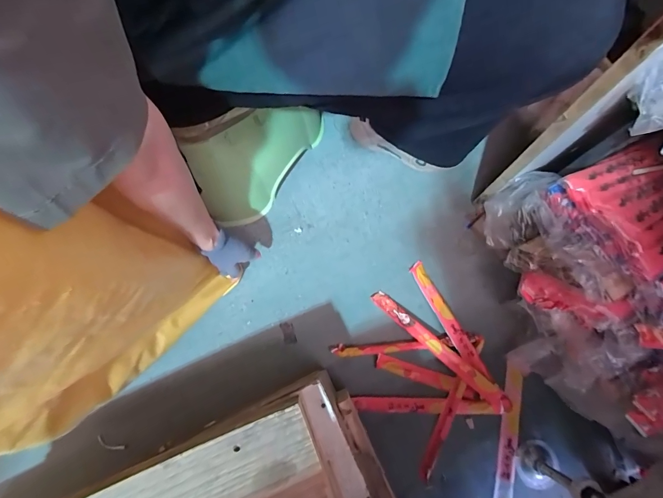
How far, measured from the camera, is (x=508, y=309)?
632 millimetres

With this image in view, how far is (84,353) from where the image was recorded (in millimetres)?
344

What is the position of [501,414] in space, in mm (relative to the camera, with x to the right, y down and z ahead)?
(295, 288, 601)

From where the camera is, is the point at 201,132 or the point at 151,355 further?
the point at 151,355

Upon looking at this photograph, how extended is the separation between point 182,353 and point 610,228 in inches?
26.91

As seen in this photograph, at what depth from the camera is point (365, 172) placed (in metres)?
0.711

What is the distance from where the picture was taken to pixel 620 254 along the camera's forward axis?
1.489 feet

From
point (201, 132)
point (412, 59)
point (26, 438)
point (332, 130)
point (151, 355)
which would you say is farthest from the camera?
point (332, 130)

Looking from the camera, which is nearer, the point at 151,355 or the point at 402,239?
the point at 151,355

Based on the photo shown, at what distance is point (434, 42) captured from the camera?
0.268 m

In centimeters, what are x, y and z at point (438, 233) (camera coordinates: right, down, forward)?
(20.9, -3.1, 67.5)

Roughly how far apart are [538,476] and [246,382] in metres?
0.516

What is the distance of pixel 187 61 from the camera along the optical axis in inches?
11.70

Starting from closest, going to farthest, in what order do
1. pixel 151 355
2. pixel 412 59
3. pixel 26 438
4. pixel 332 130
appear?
pixel 412 59, pixel 26 438, pixel 151 355, pixel 332 130

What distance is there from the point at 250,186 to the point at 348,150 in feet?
0.758

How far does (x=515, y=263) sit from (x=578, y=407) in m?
0.234

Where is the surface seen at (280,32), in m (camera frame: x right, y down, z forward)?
(-0.042, -0.177, 0.283)

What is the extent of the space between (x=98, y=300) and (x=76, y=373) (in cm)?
11.5

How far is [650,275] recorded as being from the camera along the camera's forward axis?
1.426ft

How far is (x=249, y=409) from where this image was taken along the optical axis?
55.4 cm

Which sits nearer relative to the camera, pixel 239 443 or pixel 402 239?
pixel 239 443

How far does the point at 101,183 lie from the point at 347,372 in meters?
0.525

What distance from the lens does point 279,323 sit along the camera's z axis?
641 mm
